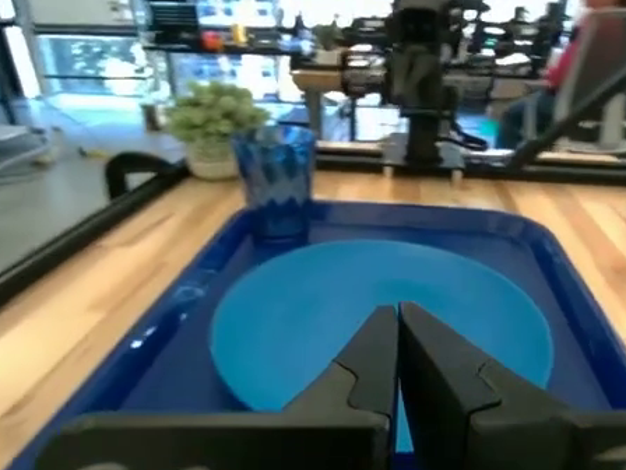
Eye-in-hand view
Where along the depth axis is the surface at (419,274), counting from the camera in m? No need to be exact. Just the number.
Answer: 0.41
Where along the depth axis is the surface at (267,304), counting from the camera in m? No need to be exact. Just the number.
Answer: 0.37
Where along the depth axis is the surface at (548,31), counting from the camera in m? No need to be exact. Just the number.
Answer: 1.80
